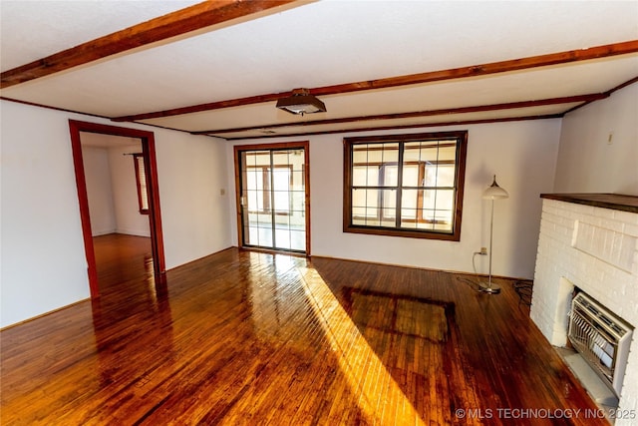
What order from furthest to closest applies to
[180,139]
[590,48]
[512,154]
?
[180,139]
[512,154]
[590,48]

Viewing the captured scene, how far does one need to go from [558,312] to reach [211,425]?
10.0ft

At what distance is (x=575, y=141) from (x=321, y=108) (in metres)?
3.32

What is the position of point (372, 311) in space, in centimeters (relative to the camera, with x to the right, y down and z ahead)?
(64, 118, 323)

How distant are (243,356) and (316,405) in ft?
2.76

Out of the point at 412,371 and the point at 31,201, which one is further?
the point at 31,201

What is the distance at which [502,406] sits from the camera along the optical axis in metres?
1.89

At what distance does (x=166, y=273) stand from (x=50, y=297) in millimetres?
1459

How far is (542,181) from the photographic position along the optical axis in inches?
155

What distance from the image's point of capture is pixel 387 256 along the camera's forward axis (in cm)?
490

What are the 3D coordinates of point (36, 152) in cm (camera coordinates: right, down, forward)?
(-321, -69, 308)

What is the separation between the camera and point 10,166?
289cm

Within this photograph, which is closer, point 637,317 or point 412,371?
point 637,317

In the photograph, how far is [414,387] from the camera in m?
2.07

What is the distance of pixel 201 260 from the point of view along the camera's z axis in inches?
206

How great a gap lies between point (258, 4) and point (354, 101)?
2027 mm

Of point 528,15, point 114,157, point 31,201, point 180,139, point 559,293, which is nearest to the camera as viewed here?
point 528,15

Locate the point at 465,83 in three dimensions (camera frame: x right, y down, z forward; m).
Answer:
(1.37, -1.22, 2.55)

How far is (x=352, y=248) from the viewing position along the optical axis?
16.9 feet

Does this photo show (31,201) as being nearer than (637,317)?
No

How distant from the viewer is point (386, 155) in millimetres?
4867

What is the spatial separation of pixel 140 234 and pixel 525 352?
27.4 feet

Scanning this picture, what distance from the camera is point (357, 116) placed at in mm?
3840
